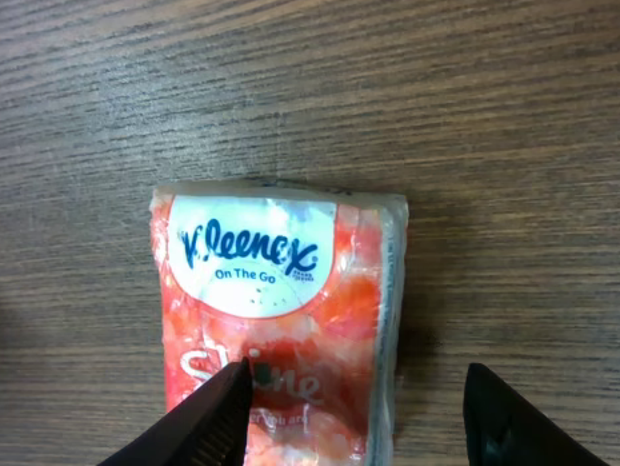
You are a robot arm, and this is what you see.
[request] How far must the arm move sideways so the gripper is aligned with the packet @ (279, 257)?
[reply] 1.5 cm to the left
